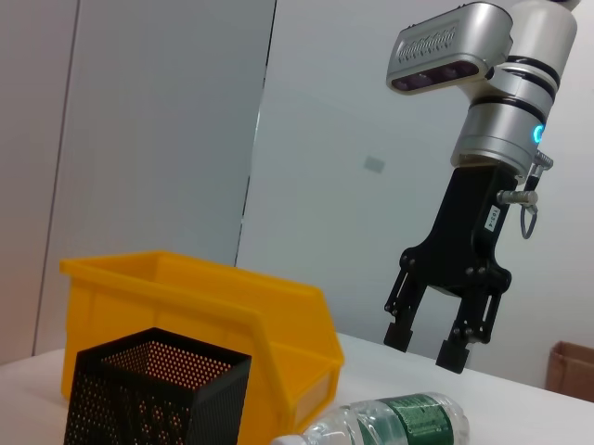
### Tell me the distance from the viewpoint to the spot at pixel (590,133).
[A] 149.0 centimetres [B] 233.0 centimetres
B

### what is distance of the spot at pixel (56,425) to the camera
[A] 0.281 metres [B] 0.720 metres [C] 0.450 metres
C

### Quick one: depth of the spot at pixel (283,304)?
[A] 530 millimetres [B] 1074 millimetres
A

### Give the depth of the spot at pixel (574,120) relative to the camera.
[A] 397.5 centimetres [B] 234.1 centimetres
B

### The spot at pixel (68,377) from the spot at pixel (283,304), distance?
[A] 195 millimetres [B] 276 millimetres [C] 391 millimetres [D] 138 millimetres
A

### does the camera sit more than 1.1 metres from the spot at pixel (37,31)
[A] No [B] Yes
A

